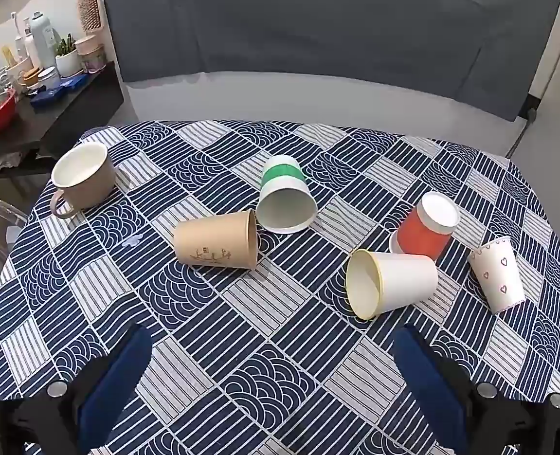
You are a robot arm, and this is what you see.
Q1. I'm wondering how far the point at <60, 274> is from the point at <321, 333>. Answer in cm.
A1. 34.4 centimeters

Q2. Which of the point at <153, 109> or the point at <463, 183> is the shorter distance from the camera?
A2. the point at <463, 183>

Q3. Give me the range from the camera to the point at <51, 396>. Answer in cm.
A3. 5.3 centimeters

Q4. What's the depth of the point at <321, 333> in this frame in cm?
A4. 30.3 centimeters

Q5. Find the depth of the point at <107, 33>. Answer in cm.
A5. 53.7 centimeters

